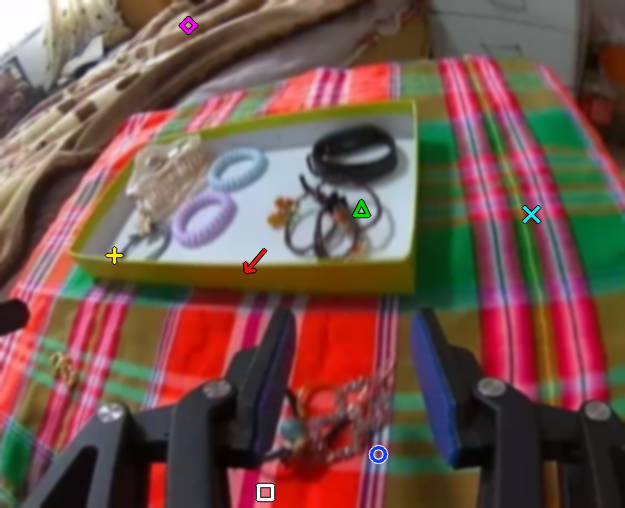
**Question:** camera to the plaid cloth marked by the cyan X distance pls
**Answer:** 19.6 centimetres

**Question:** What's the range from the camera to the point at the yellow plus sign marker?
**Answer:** 29.5 centimetres

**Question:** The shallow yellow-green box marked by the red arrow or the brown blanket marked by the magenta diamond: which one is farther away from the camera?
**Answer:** the brown blanket

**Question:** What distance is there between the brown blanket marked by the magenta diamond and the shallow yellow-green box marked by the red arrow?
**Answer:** 110.3 centimetres

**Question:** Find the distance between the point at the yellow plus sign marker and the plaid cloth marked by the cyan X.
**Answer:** 33.0 centimetres

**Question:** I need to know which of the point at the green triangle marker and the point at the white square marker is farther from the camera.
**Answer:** the point at the green triangle marker

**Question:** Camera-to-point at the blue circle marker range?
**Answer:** 14.8 centimetres

